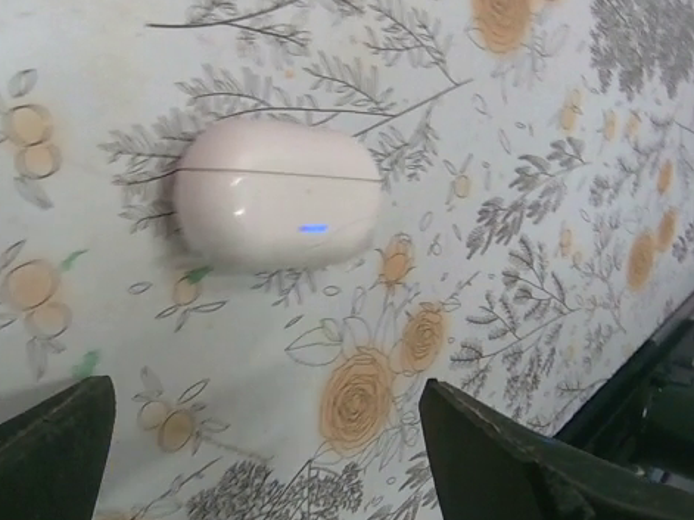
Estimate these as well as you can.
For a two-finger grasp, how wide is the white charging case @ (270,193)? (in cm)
3.9cm.
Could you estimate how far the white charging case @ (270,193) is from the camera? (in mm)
149mm.
